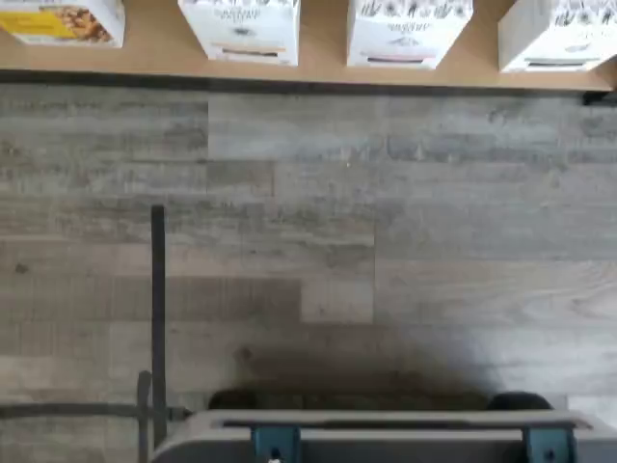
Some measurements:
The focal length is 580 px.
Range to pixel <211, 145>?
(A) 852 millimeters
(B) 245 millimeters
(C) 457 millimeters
A
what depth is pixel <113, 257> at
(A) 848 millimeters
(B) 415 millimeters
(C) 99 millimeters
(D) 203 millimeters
A
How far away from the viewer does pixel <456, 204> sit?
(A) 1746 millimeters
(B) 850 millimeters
B
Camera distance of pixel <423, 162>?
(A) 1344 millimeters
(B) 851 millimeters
B
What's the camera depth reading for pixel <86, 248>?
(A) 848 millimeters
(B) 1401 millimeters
A
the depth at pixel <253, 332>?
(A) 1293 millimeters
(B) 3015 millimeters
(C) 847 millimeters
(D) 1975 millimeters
C
